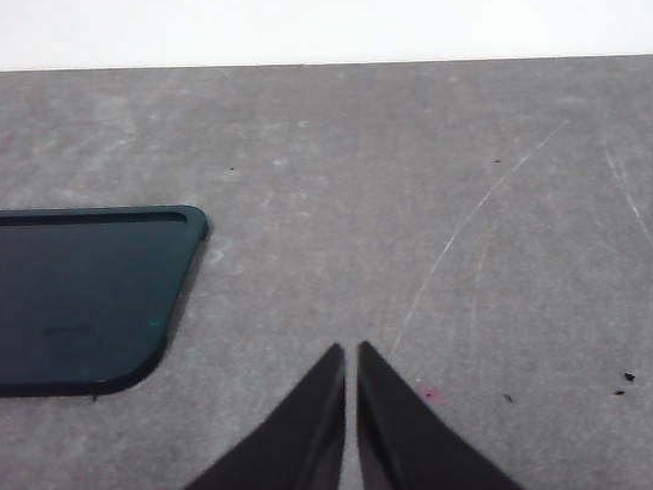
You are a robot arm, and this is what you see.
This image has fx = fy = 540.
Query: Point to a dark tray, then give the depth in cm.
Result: 62,300, 32 cm
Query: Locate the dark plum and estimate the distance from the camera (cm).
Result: I don't see a dark plum.
